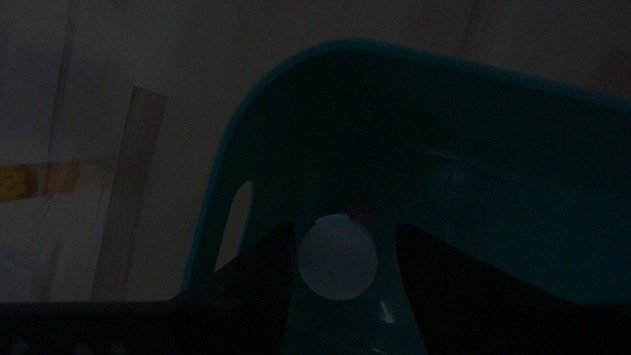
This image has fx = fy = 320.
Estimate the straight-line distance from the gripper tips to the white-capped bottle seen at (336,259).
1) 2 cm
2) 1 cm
2)
